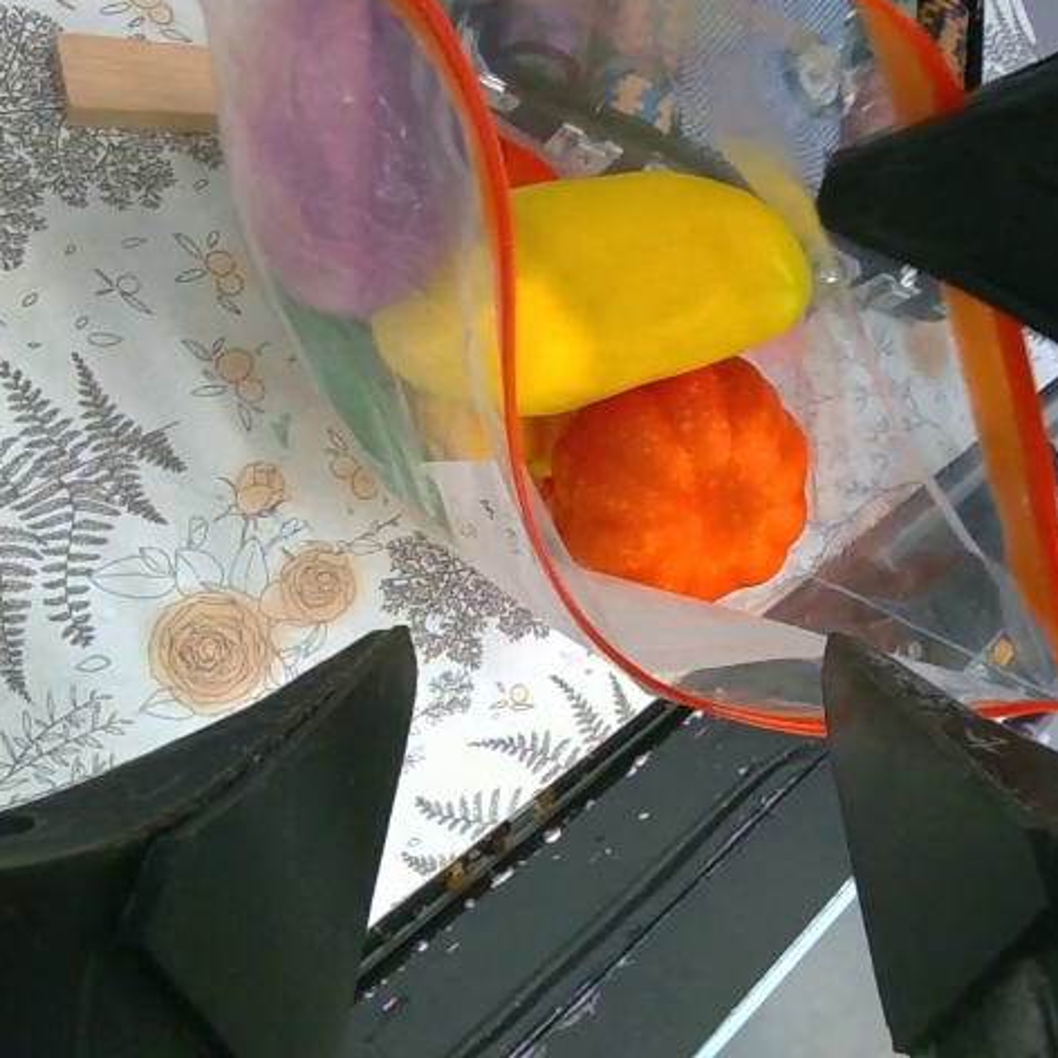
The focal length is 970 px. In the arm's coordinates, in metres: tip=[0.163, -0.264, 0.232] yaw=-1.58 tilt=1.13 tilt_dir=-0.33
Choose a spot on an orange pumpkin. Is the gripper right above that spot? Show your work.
Orange pumpkin: pixel (680, 458)
Spot straight below the gripper: (262, 667)
Offset right in the picture ≈ 0.073 m
Offset up in the picture ≈ 0.057 m
Picture right, in the arm's axes = (cos(yaw), sin(yaw)) = (cos(-1.58), sin(-1.58)) = (-0.009, -1.000)
Picture up, in the arm's axes = (-sin(yaw), cos(yaw)) = (1.000, -0.009)
Move = offset right * picture right + offset up * picture up = 0.073 * (-0.009, -1.000) + 0.057 * (1.000, -0.009) = (0.056, -0.074) m
Target = tip + move = (0.163, -0.264) + (0.056, -0.074) = (0.219, -0.338) m
Distance to move = sqrt(0.056^2 + (-0.074)^2) = 0.093 m
Lined up (within 0.02 m)? 0.093 >= 0.02, so no
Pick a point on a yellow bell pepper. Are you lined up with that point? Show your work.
Yellow bell pepper: pixel (660, 263)
Spot straight below the gripper: (262, 667)
Offset right in the picture ≈ 0.049 m
Offset up in the picture ≈ 0.097 m
Picture right, in the arm's axes = (cos(yaw), sin(yaw)) = (cos(-1.58), sin(-1.58)) = (-0.009, -1.000)
Picture up, in the arm's axes = (-sin(yaw), cos(yaw)) = (1.000, -0.009)
Move = offset right * picture right + offset up * picture up = 0.049 * (-0.009, -1.000) + 0.097 * (1.000, -0.009) = (0.097, -0.050) m
Target = tip + move = (0.163, -0.264) + (0.097, -0.050) = (0.260, -0.314) m
Distance to move = sqrt(0.097^2 + (-0.050)^2) = 0.109 m
Lined up (within 0.02 m)? 0.109 >= 0.02, so no
